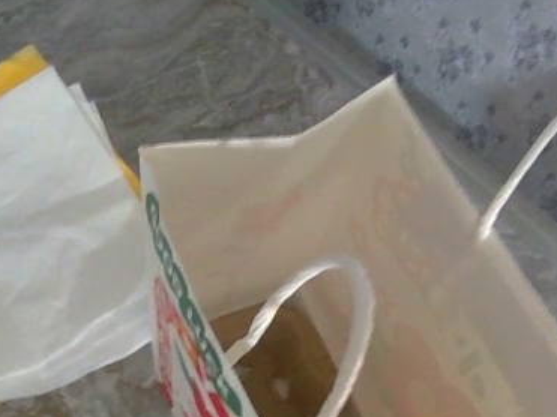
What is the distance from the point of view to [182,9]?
0.617 metres

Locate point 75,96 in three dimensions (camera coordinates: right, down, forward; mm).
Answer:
(-151, -83, 443)

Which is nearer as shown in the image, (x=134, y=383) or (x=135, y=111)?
(x=134, y=383)

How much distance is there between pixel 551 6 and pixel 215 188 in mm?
394

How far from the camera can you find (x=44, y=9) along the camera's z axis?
0.588m

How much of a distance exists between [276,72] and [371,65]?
13.4 centimetres

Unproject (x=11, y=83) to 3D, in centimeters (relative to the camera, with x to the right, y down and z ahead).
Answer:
(-20.0, -9.4, 44.6)

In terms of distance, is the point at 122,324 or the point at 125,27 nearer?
the point at 122,324

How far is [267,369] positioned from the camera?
0.431 meters

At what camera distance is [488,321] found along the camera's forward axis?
22.8 cm

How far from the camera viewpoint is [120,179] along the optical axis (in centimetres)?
42.7

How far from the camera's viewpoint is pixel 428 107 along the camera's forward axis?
0.654 m

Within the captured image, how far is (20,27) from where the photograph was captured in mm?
570

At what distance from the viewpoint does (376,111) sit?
0.239 metres

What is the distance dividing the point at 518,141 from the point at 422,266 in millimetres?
392

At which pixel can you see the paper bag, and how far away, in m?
(400, 249), 0.269 m

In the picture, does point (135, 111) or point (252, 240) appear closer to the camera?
point (252, 240)
